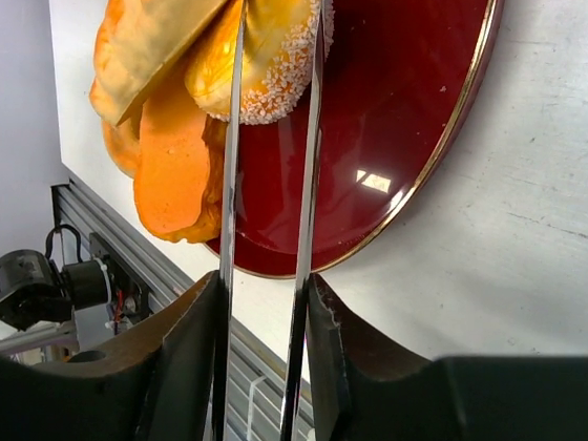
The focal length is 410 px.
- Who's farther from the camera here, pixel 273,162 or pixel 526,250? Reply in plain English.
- Of pixel 273,162 and pixel 526,250, the one farther from the camera is pixel 273,162.
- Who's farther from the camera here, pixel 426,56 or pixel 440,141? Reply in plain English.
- Of pixel 426,56 and pixel 440,141, the one farther from the camera is pixel 426,56.
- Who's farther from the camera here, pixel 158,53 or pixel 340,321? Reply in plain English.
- Of pixel 158,53 and pixel 340,321, the one farther from the camera is pixel 158,53.
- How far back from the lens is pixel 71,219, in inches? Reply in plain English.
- The range from the camera to pixel 71,219 is 28.5 in.
